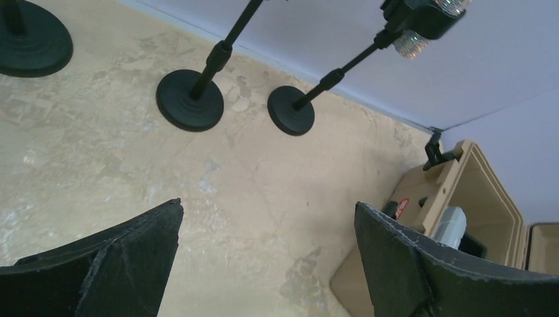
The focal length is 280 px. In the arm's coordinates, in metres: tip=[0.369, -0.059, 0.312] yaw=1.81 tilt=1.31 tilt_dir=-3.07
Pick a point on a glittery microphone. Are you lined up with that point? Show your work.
Glittery microphone: pixel (410, 44)
Going straight down, the gripper lands at: (160, 255)
Offset right in the picture ≈ 0.239 m
Offset up in the picture ≈ 0.273 m
Picture right, in the arm's axes = (cos(yaw), sin(yaw)) = (cos(1.81), sin(1.81)) = (-0.237, 0.972)
Picture up, in the arm's axes = (-sin(yaw), cos(yaw)) = (-0.972, -0.237)
Move = offset right × picture right + offset up × picture up = 0.239 × (-0.237, 0.972) + 0.273 × (-0.972, -0.237) = (-0.322, 0.168) m
Goal = tip + move = (0.369, -0.059) + (-0.322, 0.168) = (0.047, 0.109) m
Distance to move = √((-0.322)² + 0.168²) = 0.363 m
Lined up (within 0.02 m)? 0.363 ≥ 0.02, so no
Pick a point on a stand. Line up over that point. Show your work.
Stand: pixel (35, 39)
Going straight down, the gripper lands at: (160, 255)
Offset right in the picture ≈ -0.200 m
Offset up in the picture ≈ 0.252 m
Picture right, in the arm's axes = (cos(yaw), sin(yaw)) = (cos(1.81), sin(1.81)) = (-0.237, 0.972)
Picture up, in the arm's axes = (-sin(yaw), cos(yaw)) = (-0.972, -0.237)
Move = offset right × picture right + offset up × picture up = -0.200 × (-0.237, 0.972) + 0.252 × (-0.972, -0.237) = (-0.198, -0.254) m
Goal = tip + move = (0.369, -0.059) + (-0.198, -0.254) = (0.171, -0.313) m
Distance to move = √((-0.198)² + (-0.254)²) = 0.322 m
Lined up already (within 0.02 m)? 0.322 ≥ 0.02, so no
